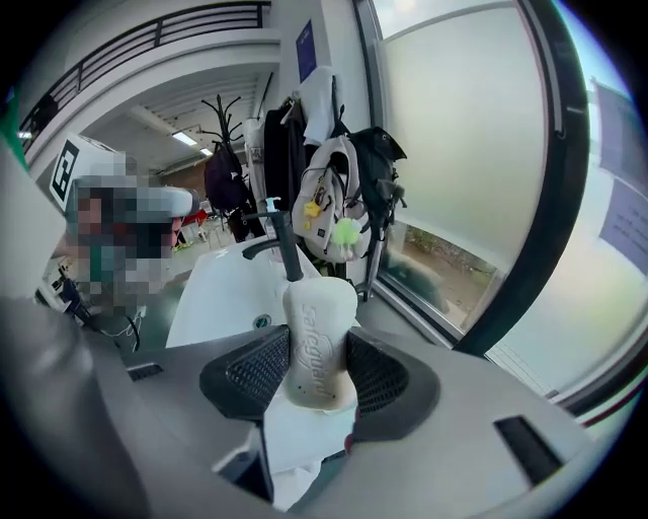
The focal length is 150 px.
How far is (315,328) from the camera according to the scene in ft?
0.292

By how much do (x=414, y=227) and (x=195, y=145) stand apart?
5079 mm

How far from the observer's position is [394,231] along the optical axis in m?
1.322

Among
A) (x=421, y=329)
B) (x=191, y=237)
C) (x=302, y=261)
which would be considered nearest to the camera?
(x=302, y=261)

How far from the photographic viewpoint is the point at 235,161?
94.0 cm

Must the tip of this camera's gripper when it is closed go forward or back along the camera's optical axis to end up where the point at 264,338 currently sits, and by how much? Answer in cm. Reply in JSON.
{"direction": "back", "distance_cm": 3.2}

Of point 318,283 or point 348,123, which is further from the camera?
point 348,123

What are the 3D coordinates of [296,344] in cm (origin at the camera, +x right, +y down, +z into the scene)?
(-1.6, 5.9, 9.1)

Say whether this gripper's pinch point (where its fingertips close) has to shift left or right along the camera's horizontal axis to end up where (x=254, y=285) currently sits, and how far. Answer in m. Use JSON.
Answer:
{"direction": "left", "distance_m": 0.226}

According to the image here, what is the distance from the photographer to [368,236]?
0.602 m

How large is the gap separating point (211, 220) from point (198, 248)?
1392 mm

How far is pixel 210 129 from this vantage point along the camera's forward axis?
241.0cm

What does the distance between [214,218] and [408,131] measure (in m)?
5.041

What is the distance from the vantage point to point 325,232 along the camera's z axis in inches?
22.54

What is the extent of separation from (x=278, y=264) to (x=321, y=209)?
0.278 meters

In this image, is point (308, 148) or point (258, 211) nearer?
point (308, 148)

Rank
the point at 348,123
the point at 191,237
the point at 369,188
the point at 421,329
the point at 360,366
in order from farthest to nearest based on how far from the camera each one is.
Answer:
the point at 191,237 > the point at 421,329 > the point at 348,123 > the point at 369,188 > the point at 360,366

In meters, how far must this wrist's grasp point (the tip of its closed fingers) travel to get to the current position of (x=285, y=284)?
0.303

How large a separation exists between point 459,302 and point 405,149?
128.4cm

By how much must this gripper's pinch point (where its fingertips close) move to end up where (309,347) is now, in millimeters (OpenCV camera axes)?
(0, 8, -16)

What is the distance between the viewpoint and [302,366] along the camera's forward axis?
0.093 m

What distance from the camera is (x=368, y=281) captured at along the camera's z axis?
1282mm

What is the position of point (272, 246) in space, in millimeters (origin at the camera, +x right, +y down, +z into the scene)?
(-106, -17, 333)

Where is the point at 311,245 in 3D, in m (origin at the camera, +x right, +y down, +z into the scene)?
(-0.041, -0.039, 0.693)

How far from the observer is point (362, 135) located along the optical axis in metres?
0.503

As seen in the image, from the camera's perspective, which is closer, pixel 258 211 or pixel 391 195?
pixel 391 195

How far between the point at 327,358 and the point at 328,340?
0.015 m
